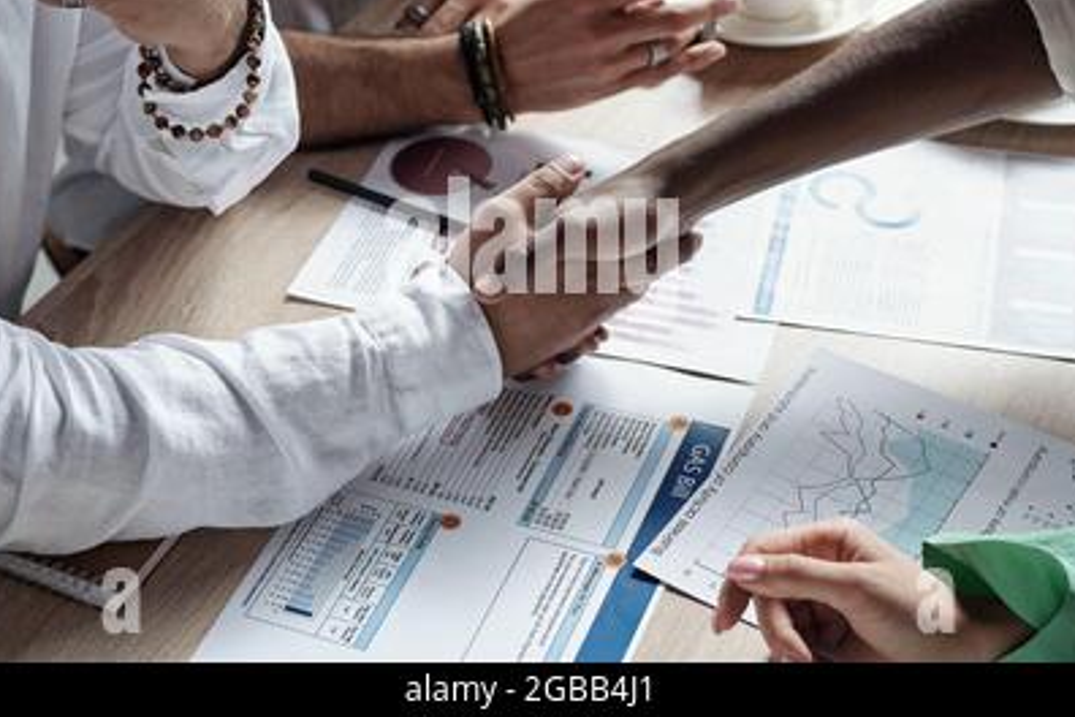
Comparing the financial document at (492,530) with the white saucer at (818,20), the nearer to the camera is the financial document.
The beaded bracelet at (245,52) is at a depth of 124 centimetres.
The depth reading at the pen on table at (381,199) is 128 centimetres.
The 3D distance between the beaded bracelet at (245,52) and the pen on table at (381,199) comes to 11 centimetres.
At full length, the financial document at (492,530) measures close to 27 centimetres.
